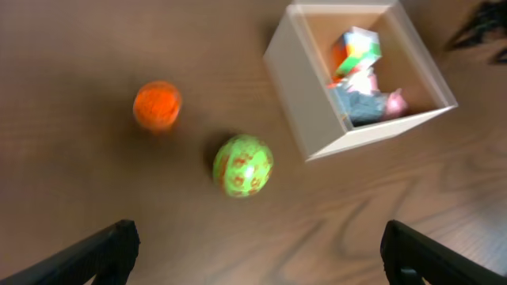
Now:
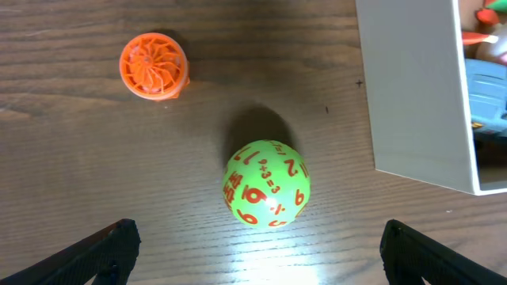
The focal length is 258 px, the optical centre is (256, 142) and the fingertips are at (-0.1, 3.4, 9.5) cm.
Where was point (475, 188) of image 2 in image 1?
[347, 128]
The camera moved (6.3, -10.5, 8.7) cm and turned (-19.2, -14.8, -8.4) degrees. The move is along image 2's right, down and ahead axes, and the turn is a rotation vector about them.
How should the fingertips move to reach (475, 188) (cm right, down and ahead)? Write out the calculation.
Same point in image 1: (347, 128)
Lens distortion: small
Corrected for the turn = (347, 128) rotated by (19.2, 14.8, 8.4) degrees = (452, 50)
Parallax in y = 50 - 188 = -138 px
Pixels from centre = 50 - 142 = -92 px
Depth = (focal length × move down - pixels from centre × move ahead) / parallax = (258 × (-10.5) - (-92) × 8.7) / (-138) = (-2709 - (-800.4)) / (-138) = -1908.6 / (-138) = 13.8 cm
Right of the camera ≈ 11.9 cm
Down from the camera ≈ 2.4 cm
From the fingertips = (right, down, depth) - fingertips = (11.9, 2.4, 13.8) - (-0.1, 3.4, 9.5) = (12.0, -1.0, 4.3) cm
Would closing now pinch that exact spot? no
